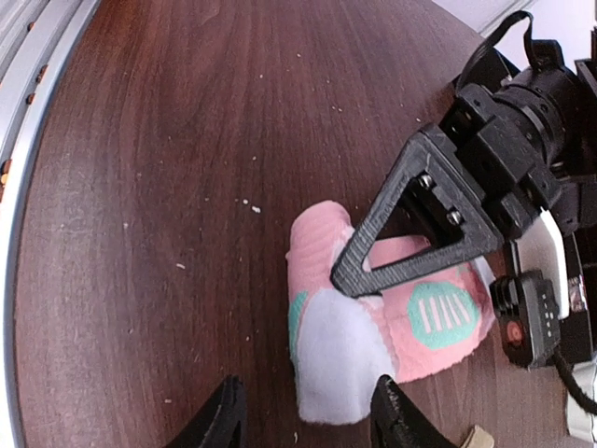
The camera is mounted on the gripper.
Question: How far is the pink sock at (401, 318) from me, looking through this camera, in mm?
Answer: 180

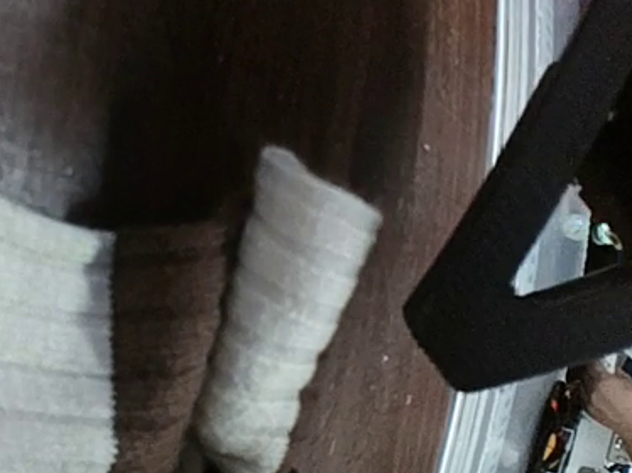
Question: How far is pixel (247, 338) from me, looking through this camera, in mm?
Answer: 85

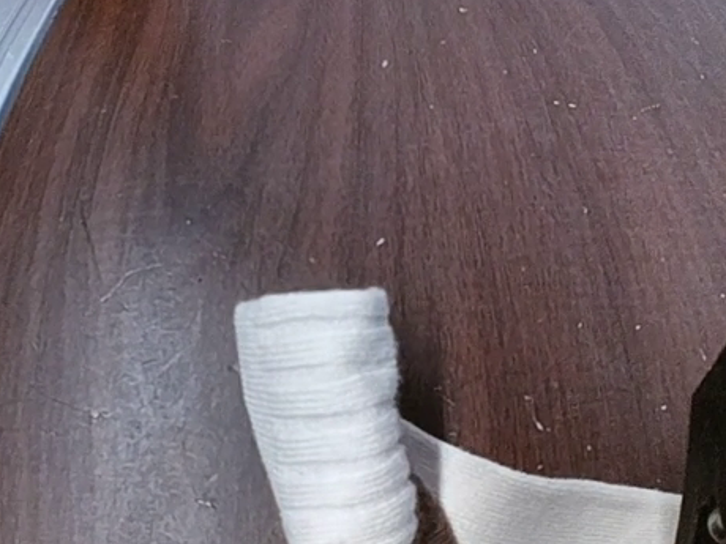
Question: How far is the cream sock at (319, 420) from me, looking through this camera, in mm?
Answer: 80

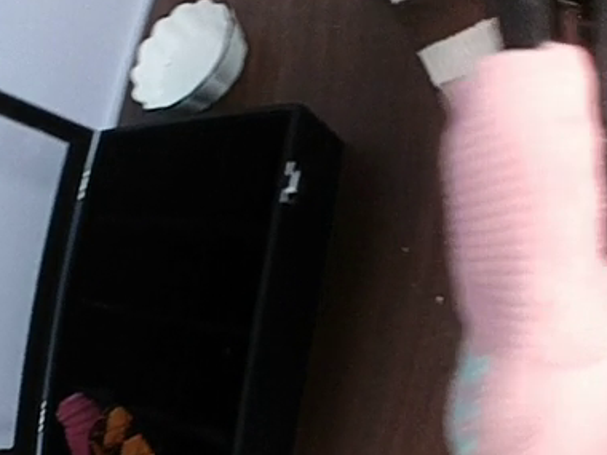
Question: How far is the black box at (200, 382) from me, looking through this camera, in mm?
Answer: 412

